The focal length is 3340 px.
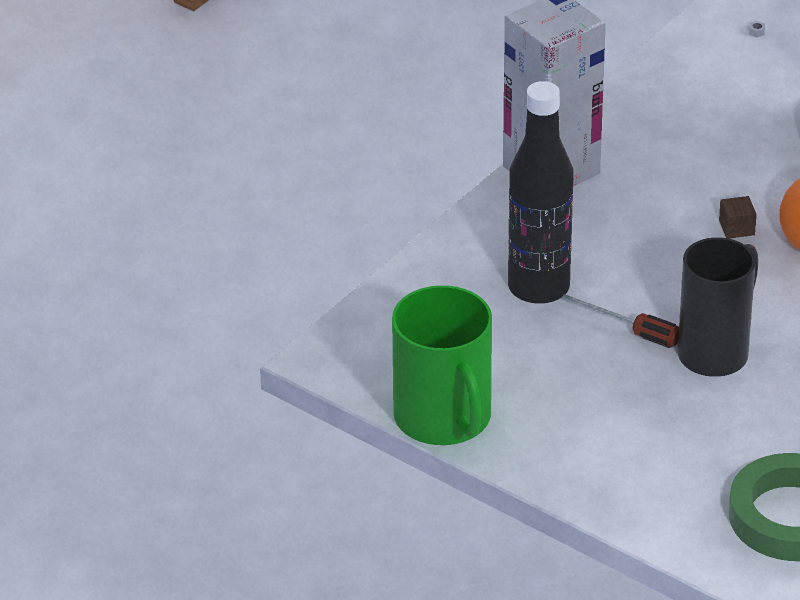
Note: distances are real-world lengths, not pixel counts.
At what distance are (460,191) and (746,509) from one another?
1.919 m

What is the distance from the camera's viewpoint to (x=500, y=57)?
506.4cm

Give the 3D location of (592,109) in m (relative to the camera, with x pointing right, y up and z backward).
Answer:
(0.189, 0.188, -3.283)

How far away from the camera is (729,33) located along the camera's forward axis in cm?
352.6

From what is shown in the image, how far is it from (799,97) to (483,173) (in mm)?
1437

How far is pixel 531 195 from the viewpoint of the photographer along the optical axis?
3110mm

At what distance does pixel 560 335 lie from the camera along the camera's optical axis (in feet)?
10.359

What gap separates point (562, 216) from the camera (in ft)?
10.280

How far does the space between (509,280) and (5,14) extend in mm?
2129

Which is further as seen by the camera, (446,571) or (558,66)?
(446,571)

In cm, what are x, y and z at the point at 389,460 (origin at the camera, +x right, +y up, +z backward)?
(-1.4, -21.1, -438.3)

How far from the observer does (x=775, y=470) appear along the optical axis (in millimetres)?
2979

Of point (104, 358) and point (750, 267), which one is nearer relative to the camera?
point (750, 267)

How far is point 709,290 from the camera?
3045mm

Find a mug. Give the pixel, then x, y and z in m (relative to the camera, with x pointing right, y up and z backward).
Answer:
(716, 305), at (0.290, -0.005, -3.054)

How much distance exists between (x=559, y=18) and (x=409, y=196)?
62.55 inches

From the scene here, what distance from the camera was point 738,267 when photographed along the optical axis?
10.159 ft

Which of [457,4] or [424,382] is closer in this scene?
[424,382]
